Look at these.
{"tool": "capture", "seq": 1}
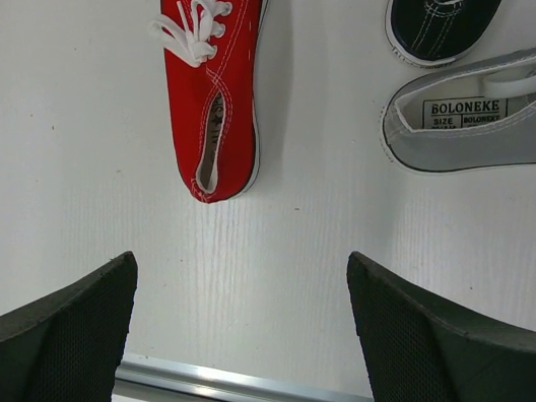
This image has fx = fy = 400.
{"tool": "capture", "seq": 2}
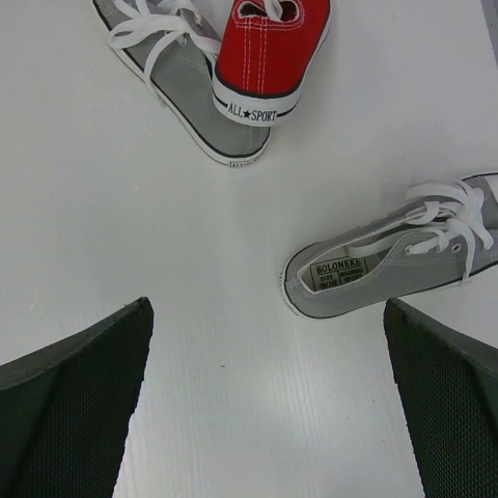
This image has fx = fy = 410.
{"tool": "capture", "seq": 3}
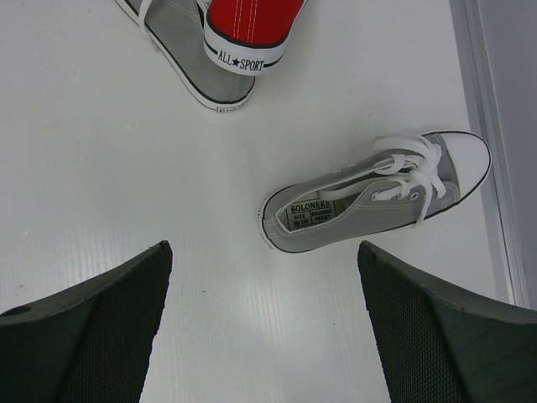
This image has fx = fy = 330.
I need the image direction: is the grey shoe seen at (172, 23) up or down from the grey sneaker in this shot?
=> Up.
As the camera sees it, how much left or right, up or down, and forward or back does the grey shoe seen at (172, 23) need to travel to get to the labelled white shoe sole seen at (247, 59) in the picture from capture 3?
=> Right: 7.2 cm, then down: 6.0 cm, then back: 5.9 cm.
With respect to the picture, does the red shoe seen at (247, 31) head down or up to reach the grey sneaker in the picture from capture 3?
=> Down.
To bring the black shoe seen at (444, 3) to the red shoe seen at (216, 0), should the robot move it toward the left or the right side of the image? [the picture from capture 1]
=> Left.
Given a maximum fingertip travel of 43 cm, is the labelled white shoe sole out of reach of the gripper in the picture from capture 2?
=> No.
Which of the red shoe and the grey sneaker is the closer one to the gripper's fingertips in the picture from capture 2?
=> The red shoe.
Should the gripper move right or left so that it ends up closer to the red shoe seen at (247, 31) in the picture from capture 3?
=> Left.
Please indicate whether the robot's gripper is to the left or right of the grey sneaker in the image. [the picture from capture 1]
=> Left.
